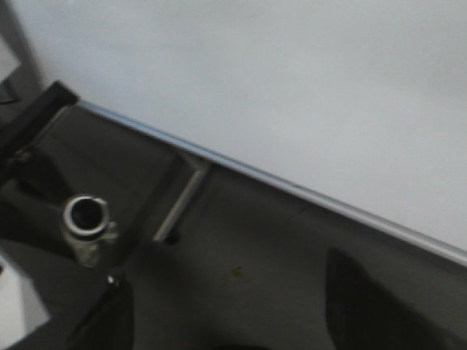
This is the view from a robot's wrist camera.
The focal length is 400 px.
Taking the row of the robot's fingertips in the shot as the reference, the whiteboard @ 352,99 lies above it.
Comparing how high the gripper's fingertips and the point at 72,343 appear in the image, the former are higher.
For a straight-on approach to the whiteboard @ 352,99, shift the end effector 11.4cm to the right and 1.5cm up.
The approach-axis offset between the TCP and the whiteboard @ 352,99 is 27.7cm.
